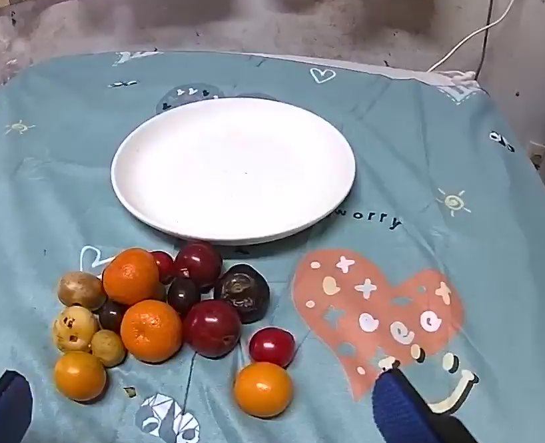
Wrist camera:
Estimate the distance between the camera and the spot at pixel (x=124, y=4). (in cm) Digits only.
105.4
Say the depth of the plate at (x=144, y=196). (in cm) Digits only.
40.4
Need to know the nearer one: the spot at pixel (x=450, y=297) or the spot at pixel (x=250, y=122).
spot at pixel (x=450, y=297)
